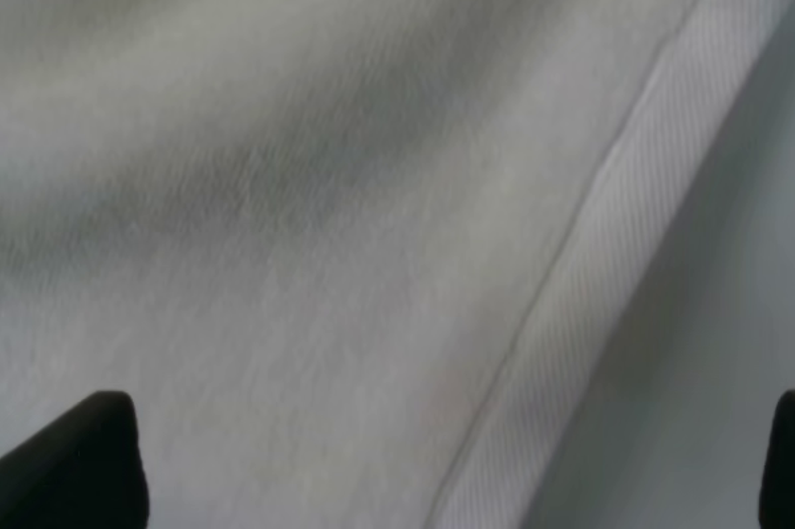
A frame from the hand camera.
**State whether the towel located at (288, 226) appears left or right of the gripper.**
left

